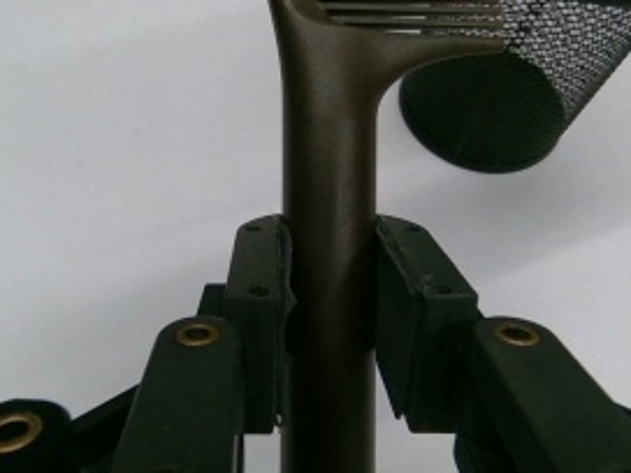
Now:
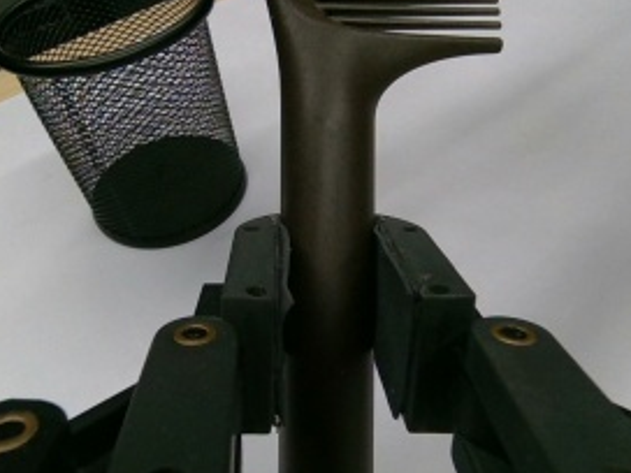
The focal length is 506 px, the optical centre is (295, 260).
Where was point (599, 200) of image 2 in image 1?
out of view
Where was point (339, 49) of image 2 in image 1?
moved
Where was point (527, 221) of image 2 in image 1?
out of view
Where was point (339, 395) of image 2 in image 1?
on the gripper
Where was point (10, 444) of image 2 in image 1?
on the gripper
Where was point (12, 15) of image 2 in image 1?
out of view
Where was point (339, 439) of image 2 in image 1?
on the gripper
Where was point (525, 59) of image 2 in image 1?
out of view
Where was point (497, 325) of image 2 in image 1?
on the gripper
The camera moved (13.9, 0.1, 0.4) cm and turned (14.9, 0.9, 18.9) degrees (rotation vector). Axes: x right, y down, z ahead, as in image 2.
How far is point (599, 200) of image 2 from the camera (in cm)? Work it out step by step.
Match in image 1: out of view, so can't triangulate
Depth by eye ~ 23.5 cm
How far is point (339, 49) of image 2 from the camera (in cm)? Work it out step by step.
Match in image 1: it moved, so can't triangulate
Depth by eye ~ 8.8 cm
